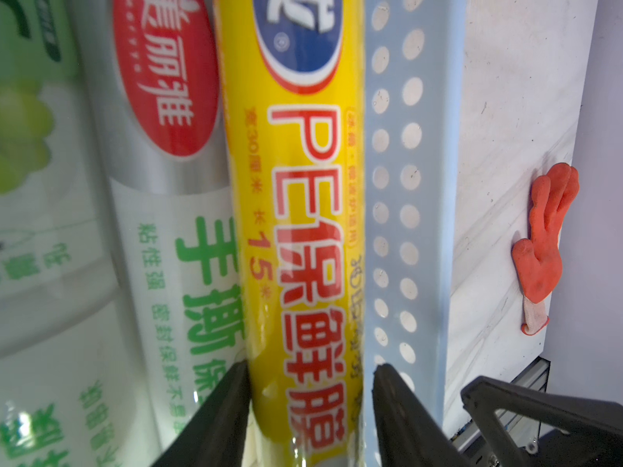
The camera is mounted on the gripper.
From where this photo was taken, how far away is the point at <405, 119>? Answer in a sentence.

From the viewpoint of this photo, the point at <405, 119> is 10.4 centimeters away.

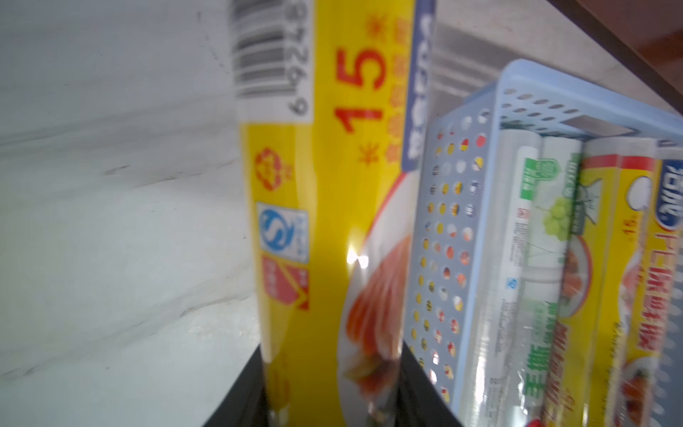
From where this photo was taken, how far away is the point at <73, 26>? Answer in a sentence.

From the viewpoint of this photo, the point at <73, 26> is 15.7 centimeters away.

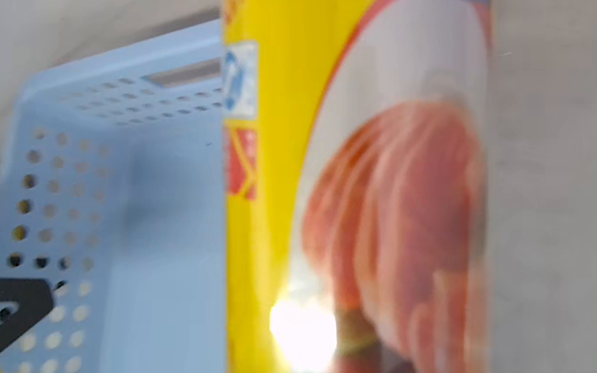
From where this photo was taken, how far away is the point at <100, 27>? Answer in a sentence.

From the viewpoint of this photo, the point at <100, 27> is 44.4 centimeters away.

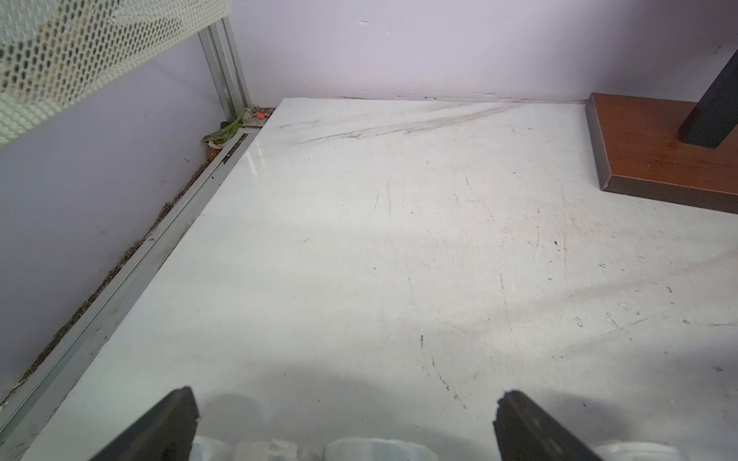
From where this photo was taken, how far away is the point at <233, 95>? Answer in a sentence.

From the viewpoint of this photo, the point at <233, 95> is 43.9 centimeters away.

